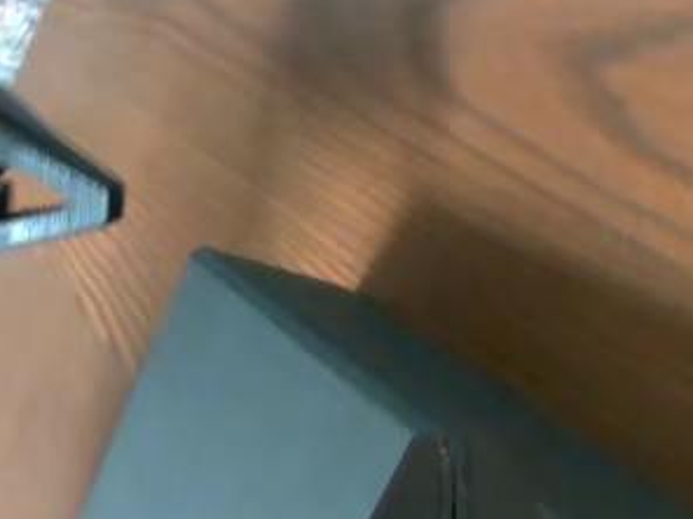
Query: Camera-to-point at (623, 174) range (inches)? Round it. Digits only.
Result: 10
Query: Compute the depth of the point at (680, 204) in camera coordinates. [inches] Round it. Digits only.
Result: 9
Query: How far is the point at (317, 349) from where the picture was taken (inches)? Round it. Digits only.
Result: 9
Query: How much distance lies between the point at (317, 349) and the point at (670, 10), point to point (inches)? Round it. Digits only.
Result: 7
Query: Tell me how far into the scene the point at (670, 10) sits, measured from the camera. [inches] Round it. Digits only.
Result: 10
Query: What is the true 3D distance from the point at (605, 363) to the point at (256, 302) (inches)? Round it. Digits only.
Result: 5
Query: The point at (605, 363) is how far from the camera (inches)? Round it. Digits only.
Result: 10
